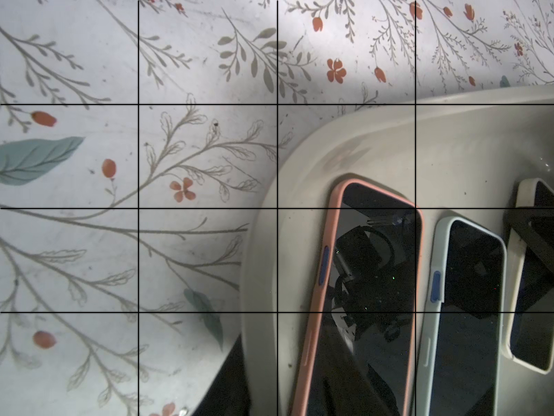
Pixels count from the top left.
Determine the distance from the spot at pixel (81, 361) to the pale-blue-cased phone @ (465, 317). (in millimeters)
roughly 224 mm
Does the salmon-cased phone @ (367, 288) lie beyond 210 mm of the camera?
no
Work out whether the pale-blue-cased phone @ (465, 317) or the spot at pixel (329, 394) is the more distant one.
the pale-blue-cased phone @ (465, 317)
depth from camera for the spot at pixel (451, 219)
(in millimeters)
roughly 162 mm
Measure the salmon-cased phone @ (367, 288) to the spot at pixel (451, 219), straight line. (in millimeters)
roughly 86 mm
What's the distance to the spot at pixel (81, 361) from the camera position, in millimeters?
roughly 103 mm
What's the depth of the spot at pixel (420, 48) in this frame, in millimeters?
roughly 187 mm
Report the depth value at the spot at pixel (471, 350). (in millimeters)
roughly 158 mm
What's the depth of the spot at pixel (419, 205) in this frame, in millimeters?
roughly 164 mm
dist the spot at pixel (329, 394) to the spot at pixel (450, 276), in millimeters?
roughly 137 mm
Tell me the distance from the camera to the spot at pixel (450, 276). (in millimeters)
roughly 158 mm
